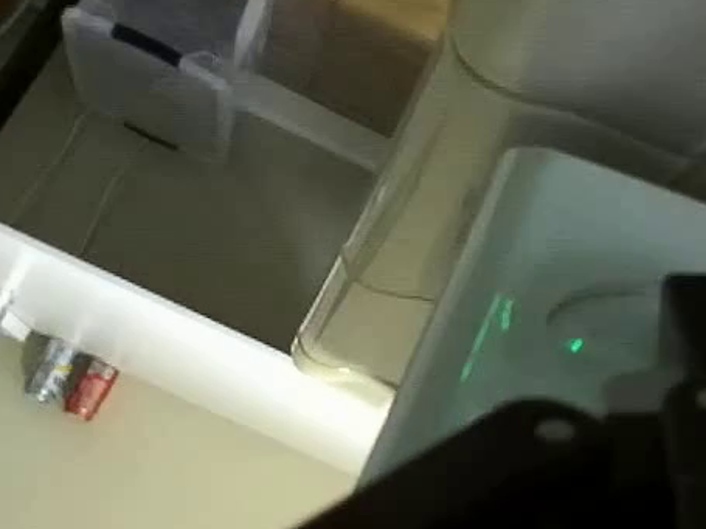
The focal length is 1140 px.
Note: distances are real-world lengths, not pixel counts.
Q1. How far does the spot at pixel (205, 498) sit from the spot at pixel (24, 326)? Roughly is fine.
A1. 54 centimeters

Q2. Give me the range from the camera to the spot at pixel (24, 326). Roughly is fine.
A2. 251 centimeters

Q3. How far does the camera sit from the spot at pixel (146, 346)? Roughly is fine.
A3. 216 centimeters

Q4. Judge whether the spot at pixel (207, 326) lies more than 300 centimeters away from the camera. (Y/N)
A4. N

